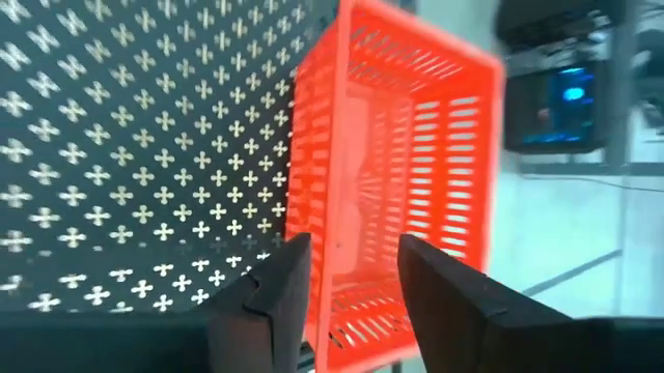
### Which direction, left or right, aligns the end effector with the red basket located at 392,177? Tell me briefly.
From what I can see, right.

